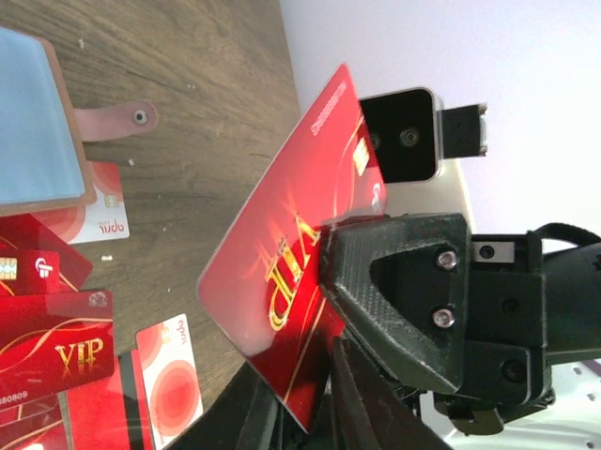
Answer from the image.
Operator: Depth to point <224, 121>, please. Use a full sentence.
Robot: Point <224, 121> sits 42.1 cm from the camera.
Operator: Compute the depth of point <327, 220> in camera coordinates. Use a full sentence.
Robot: In this image, the depth of point <327, 220> is roughly 9.5 cm.
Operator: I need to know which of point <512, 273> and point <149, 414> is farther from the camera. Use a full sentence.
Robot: Between point <512, 273> and point <149, 414>, the greater distance from the camera belongs to point <149, 414>.
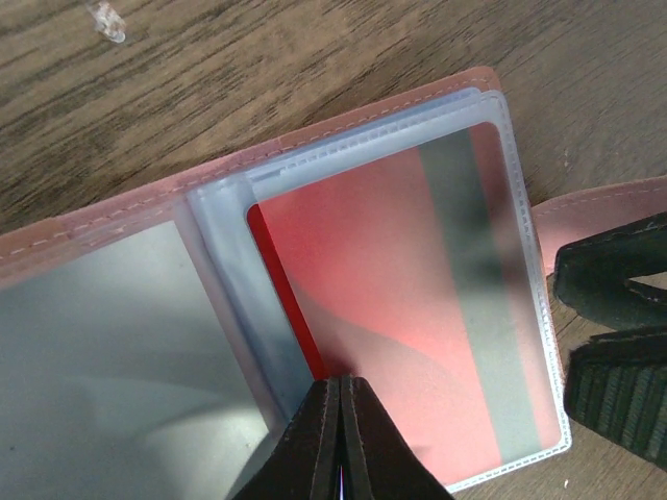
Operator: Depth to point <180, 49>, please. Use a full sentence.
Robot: Point <180, 49> sits 7.7 cm from the camera.
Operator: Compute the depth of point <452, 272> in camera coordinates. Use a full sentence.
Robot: In this image, the depth of point <452, 272> is roughly 9.0 cm.
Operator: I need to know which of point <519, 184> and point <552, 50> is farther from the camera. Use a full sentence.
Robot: Between point <519, 184> and point <552, 50>, the greater distance from the camera belongs to point <552, 50>.
